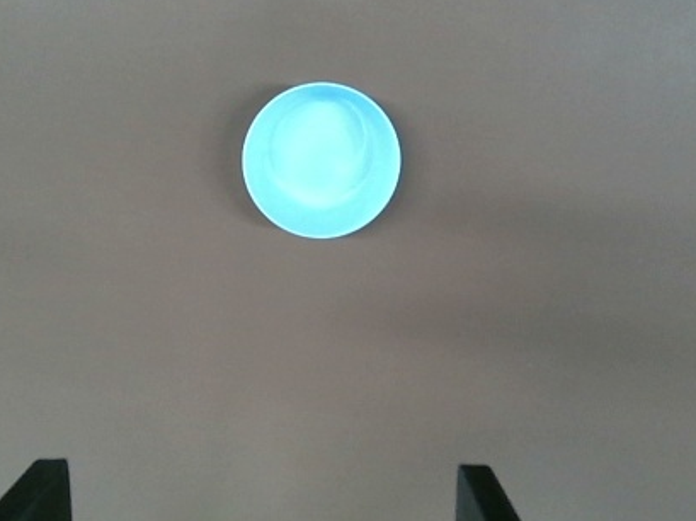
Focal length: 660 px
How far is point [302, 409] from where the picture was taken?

619 mm.

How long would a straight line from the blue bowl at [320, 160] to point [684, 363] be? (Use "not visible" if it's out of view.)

384 mm.

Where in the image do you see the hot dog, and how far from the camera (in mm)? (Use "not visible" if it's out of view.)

not visible

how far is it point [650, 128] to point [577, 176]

68 mm.

